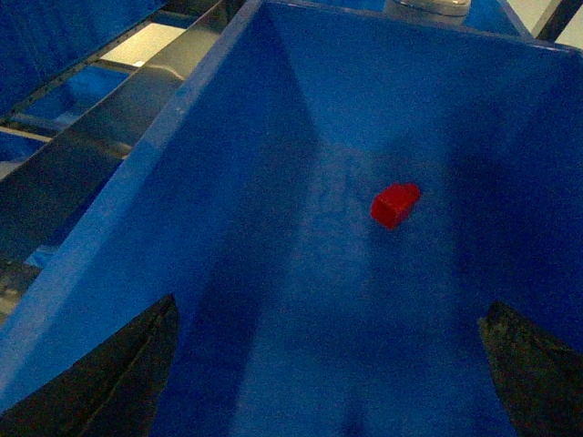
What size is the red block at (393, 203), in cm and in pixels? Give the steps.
Real size ≈ 6.0 cm
Opposite edges: (378, 222), (411, 183)
Size in the image = √((411 − 378)² + (222 − 183)²) = 51 px
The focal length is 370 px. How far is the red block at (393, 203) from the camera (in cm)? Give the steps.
Depth = focal length × real size / size in the image = 370 × 6.0 / 51 = 43.5 cm
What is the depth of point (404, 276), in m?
0.380
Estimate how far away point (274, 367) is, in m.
0.309
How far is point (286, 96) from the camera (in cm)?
46.2
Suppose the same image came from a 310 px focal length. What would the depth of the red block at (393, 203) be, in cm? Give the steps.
Depth = focal length × real size / size in the image = 310 × 6.0 / 51 = 36.5 cm
